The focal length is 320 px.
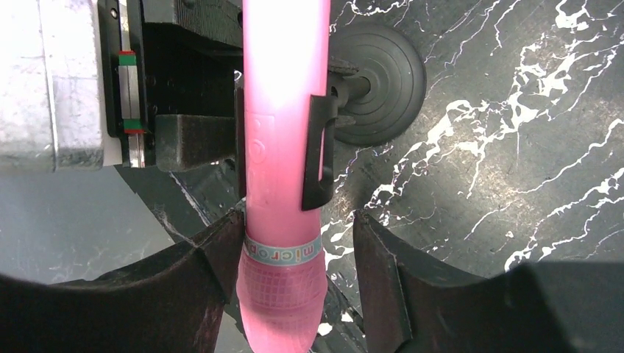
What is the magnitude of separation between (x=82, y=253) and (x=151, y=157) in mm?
410

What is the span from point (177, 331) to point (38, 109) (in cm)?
5.7

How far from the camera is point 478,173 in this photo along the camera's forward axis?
29.3 centimetres

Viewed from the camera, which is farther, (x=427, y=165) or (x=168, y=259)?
(x=427, y=165)

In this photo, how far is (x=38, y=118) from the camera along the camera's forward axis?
0.07 metres

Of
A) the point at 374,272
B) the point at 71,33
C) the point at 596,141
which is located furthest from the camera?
the point at 596,141

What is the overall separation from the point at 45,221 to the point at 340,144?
441 mm

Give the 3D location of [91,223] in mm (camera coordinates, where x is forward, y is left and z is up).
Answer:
(427, 299, -59)

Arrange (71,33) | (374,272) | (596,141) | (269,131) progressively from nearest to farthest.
(71,33) → (374,272) → (269,131) → (596,141)

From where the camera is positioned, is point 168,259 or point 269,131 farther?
point 269,131

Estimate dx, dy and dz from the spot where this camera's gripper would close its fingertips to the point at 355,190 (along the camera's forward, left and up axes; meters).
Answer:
(0.176, -0.052, 0.006)

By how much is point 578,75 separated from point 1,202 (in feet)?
2.41

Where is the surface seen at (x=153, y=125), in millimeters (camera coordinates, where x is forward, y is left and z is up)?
(121, 61, 21)

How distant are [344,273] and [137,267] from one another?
0.898ft

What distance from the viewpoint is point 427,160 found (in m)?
0.30

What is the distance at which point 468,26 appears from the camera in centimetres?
28.9

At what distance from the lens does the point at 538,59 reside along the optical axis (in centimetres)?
27.5

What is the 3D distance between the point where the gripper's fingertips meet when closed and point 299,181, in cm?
2.9

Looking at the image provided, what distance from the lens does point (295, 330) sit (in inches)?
5.48

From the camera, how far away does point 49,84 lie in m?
0.07

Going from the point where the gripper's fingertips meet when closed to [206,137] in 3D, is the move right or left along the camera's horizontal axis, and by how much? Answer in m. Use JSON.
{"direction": "left", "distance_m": 0.036}

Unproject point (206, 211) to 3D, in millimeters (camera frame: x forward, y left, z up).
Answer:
(376, 125, -37)

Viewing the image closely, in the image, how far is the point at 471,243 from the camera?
0.30m

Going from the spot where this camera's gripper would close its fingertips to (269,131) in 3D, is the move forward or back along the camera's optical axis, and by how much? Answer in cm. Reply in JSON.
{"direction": "back", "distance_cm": 3.0}

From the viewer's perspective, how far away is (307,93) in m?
0.12

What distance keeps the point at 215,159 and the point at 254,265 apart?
4.9 centimetres

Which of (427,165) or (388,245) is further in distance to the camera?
(427,165)
